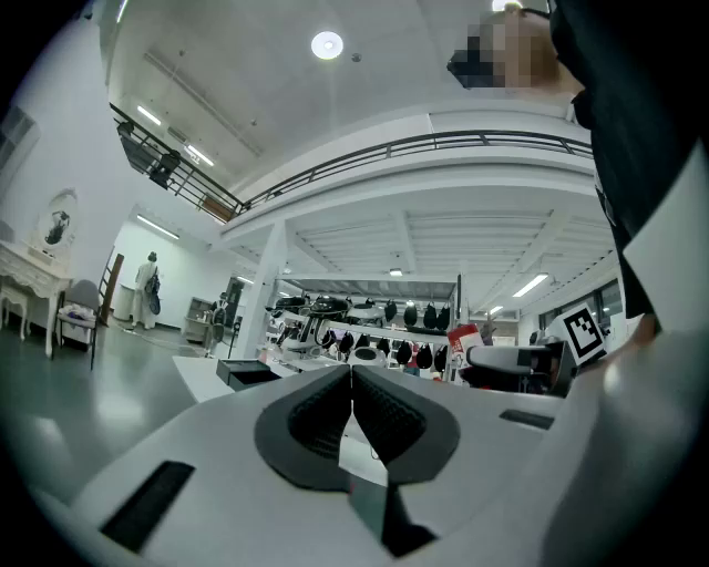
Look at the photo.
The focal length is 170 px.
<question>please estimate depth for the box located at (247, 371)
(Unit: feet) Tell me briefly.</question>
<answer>Roughly 2.2 ft.</answer>
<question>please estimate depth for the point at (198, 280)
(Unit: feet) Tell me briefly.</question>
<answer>Roughly 12.4 ft.</answer>
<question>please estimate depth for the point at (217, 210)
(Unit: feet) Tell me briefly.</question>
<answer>Roughly 10.6 ft.</answer>
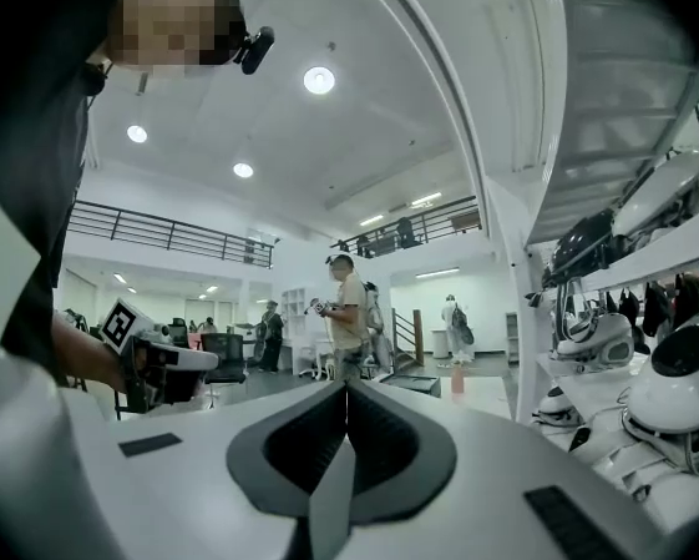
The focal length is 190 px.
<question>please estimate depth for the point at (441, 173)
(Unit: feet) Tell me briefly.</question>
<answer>Roughly 19.0 ft.</answer>
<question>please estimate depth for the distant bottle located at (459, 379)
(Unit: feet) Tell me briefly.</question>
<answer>Roughly 2.2 ft.</answer>
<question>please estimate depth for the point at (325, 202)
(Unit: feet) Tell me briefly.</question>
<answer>Roughly 24.1 ft.</answer>
